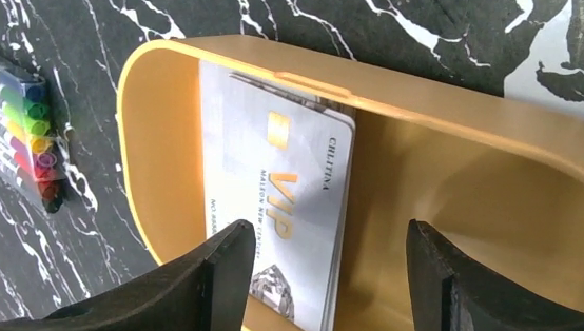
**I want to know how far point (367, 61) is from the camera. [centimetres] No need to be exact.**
That's 15 centimetres.

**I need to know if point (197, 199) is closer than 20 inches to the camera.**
Yes.

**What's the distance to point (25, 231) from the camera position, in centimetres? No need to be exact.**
Close to 46 centimetres.

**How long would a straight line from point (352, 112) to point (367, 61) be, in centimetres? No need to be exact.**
Straight line: 3 centimetres.

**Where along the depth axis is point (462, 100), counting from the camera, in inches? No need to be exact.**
That's 5 inches.

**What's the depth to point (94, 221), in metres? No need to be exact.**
0.35 metres or so.

